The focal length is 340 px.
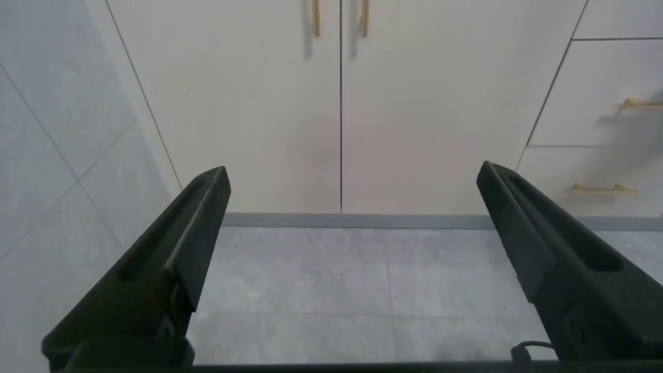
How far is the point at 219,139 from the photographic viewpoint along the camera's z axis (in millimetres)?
775

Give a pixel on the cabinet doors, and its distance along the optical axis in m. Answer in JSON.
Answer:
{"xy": [434, 93], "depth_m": 0.684}

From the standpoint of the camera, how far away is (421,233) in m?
1.021

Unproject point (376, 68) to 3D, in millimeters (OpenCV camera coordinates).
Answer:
(89, -238, 653)

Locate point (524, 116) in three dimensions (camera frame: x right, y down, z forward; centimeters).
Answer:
(41.3, -16.0, 71.1)

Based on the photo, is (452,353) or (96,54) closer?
(96,54)

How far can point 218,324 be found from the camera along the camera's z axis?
809 millimetres

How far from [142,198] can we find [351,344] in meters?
0.585

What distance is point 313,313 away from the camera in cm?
83.1

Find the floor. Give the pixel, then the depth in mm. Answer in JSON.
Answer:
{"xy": [342, 280], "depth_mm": 903}

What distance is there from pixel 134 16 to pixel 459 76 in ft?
2.024

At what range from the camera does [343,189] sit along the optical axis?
86.8 centimetres

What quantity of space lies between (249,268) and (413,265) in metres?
0.457

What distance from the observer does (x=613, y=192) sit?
0.842m

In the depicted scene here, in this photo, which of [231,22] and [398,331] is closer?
[231,22]

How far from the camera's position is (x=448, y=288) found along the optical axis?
0.871 m

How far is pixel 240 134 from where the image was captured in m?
0.763

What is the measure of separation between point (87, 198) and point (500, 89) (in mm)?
813

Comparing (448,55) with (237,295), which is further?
(237,295)
